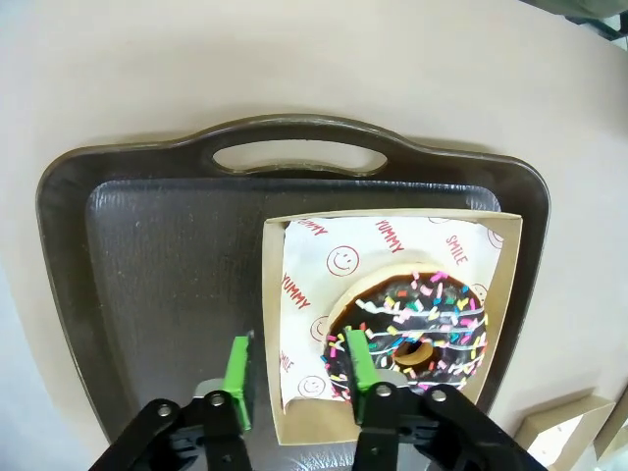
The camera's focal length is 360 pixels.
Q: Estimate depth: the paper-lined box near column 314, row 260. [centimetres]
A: The distance from the camera to the paper-lined box near column 314, row 260 is 18.8 cm.
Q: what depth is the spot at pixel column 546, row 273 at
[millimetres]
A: The z-distance from the camera to the spot at pixel column 546, row 273 is 225 mm.
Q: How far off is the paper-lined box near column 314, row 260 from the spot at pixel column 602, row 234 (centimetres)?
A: Going straight from the spot at pixel column 602, row 234 to the paper-lined box near column 314, row 260 covers 24.1 cm.
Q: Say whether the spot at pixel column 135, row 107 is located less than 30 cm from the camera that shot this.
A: yep
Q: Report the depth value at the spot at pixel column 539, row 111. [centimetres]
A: The z-distance from the camera to the spot at pixel column 539, row 111 is 18.7 cm.
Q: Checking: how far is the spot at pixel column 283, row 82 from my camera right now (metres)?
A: The spot at pixel column 283, row 82 is at a depth of 0.173 m.
